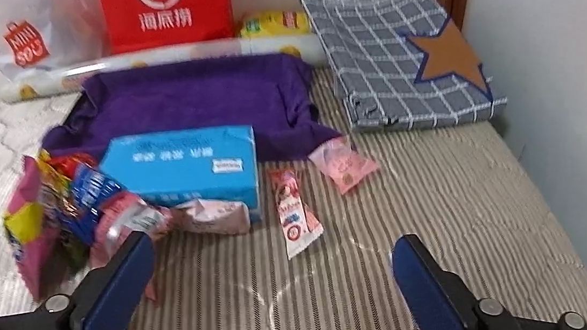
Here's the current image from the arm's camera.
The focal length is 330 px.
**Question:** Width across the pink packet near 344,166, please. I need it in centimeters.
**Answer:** 4.1 cm wide.

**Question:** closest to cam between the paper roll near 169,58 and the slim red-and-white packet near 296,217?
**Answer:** The slim red-and-white packet is closer.

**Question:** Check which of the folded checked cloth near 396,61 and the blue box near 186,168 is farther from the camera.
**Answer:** It would be the folded checked cloth.

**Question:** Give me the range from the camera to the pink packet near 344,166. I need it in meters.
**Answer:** 0.338 m or so.

